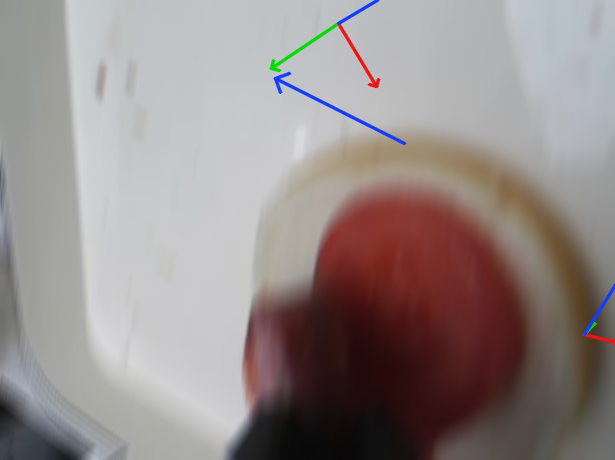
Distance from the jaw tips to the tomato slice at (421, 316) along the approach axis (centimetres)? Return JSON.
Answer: {"answer_cm": 2}
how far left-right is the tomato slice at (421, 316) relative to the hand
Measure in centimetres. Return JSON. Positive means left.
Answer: {"left_cm": -2}
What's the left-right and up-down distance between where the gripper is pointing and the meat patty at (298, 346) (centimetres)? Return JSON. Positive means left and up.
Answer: {"left_cm": 0, "up_cm": 2}
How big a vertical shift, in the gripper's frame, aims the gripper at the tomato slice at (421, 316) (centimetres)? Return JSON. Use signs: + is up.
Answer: {"up_cm": 2}
